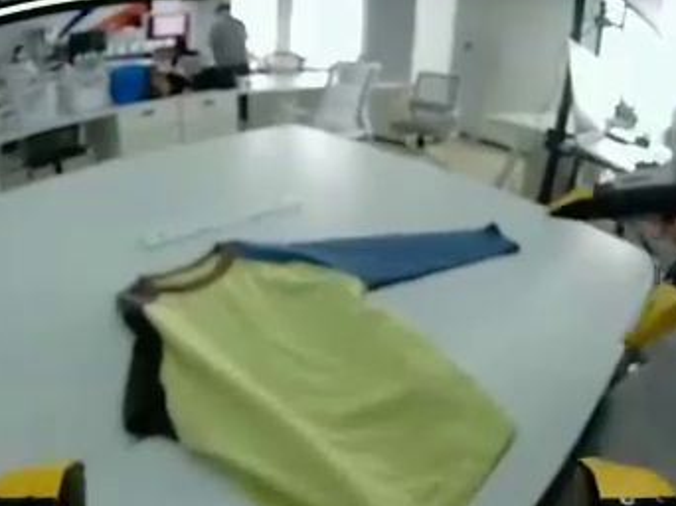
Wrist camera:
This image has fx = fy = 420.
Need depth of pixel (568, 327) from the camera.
approximately 46.2 centimeters
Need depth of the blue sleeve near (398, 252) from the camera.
approximately 60.2 centimeters
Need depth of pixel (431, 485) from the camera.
approximately 27.1 centimeters
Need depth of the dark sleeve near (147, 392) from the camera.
approximately 31.8 centimeters
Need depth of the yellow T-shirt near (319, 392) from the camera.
approximately 35.3 centimeters
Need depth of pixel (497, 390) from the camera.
approximately 36.7 centimeters
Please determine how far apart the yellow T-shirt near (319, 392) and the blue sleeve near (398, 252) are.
approximately 29.7 centimeters
